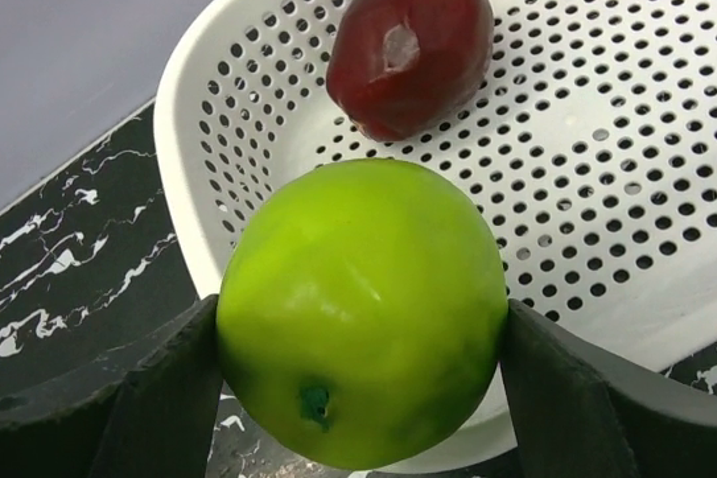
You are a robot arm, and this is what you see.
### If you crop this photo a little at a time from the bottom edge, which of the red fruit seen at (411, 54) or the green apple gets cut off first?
The green apple

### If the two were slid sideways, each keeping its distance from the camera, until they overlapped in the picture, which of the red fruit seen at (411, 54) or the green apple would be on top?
The green apple

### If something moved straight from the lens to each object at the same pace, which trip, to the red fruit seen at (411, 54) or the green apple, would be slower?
The red fruit

